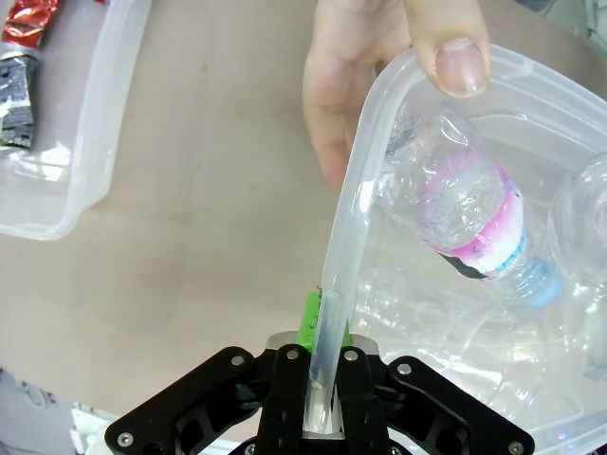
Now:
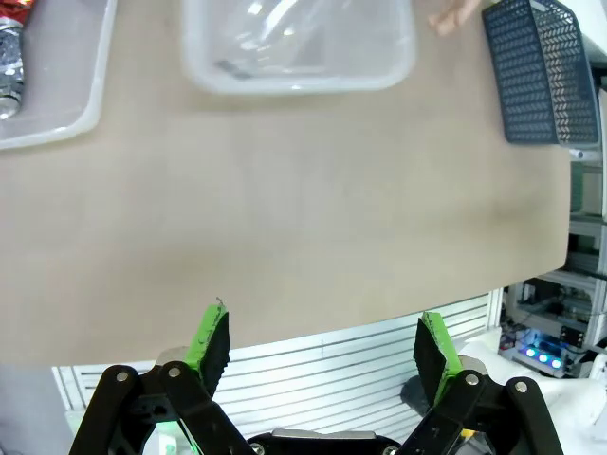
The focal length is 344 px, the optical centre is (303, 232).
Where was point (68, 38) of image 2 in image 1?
[88, 70]
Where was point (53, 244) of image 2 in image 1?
[61, 301]
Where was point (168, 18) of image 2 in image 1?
[210, 61]
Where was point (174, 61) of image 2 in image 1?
[209, 126]
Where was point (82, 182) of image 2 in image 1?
[92, 252]
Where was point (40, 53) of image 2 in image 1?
[57, 84]
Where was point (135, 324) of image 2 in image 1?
[134, 395]
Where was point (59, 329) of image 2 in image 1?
[63, 372]
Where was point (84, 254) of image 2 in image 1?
[91, 322]
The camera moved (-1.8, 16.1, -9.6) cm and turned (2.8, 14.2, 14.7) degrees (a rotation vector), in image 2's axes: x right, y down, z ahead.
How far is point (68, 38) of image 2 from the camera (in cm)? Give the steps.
Match in image 1: (88, 70)
Lens distortion: too large to triangulate
Depth by eye ≈ 31.2 cm
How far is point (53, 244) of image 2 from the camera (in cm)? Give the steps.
Match in image 1: (61, 301)
Lens distortion: too large to triangulate
Depth by eye ≈ 34.4 cm
